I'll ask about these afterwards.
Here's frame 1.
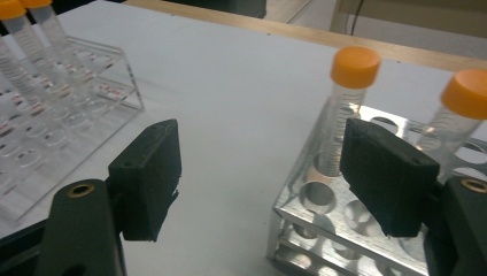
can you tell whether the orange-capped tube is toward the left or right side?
Right.

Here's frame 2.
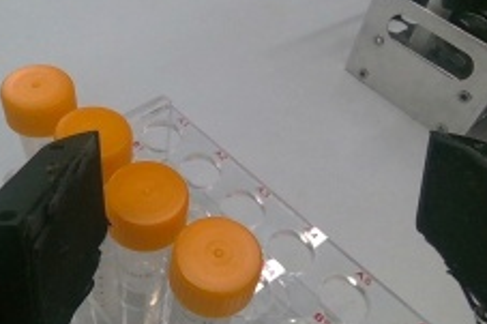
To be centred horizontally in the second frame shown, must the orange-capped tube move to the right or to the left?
Right.

